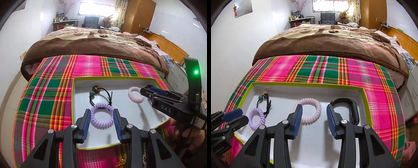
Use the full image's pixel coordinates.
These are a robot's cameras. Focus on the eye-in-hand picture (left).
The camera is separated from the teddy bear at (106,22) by 182.3 centimetres.
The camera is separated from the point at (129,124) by 7.8 centimetres.
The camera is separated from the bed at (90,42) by 60.1 centimetres.
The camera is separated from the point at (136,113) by 17.9 centimetres.
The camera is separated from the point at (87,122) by 9.2 centimetres.
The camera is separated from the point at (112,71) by 27.4 centimetres.
